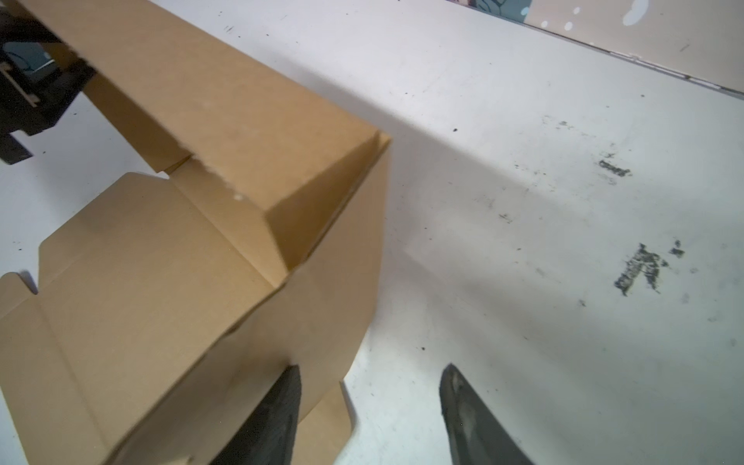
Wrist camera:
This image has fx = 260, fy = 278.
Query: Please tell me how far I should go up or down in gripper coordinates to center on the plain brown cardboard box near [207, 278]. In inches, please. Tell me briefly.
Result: The gripper should go 2.3 inches down.
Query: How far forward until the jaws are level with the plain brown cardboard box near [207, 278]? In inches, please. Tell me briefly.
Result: About 5.3 inches, forward only.
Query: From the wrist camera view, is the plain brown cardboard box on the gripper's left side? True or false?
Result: true
